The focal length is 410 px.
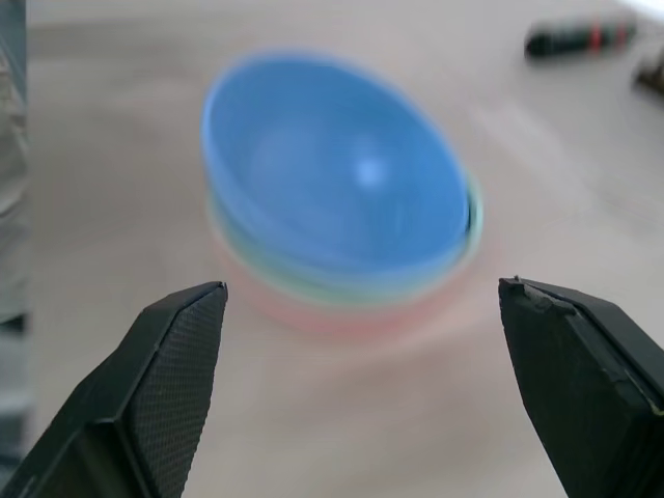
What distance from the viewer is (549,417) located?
77 mm

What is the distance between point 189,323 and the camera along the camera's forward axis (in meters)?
0.08

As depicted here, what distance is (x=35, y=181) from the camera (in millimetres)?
292

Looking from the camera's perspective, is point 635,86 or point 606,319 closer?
point 606,319

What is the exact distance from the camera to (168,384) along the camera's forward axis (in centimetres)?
6.7

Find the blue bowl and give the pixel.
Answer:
(332,186)

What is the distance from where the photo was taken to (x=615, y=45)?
1.528 ft

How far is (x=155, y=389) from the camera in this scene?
0.206 feet

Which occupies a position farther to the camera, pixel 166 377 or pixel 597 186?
pixel 597 186

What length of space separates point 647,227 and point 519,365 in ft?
1.03

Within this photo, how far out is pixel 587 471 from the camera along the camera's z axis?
6.6 centimetres

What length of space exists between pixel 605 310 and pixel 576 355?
1.1 centimetres

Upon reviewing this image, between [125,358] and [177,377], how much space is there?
1.0 centimetres

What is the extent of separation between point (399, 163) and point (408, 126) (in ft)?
0.09

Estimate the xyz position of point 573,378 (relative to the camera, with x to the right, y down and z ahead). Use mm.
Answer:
(42, 22, 69)

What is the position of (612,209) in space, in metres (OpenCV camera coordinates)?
(0.232, -0.033, 0.328)

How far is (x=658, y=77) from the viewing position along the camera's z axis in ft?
1.49

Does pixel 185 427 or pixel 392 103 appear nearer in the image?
pixel 185 427
